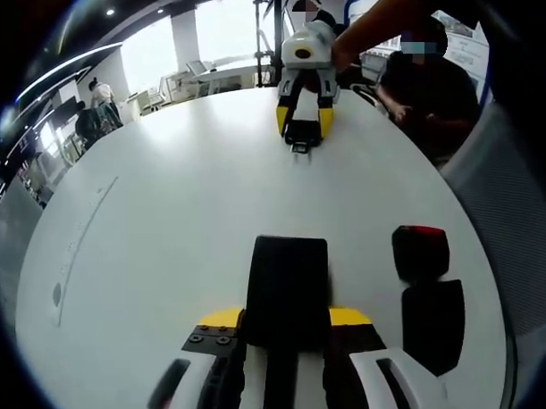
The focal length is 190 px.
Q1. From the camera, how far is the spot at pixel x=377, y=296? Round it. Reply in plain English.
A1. In camera coordinates, the spot at pixel x=377, y=296 has a depth of 11 centimetres.

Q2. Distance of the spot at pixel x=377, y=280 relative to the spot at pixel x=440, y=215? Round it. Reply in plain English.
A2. From the spot at pixel x=440, y=215 to the spot at pixel x=377, y=280 it is 13 centimetres.

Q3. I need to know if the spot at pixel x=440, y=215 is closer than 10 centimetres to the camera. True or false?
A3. False

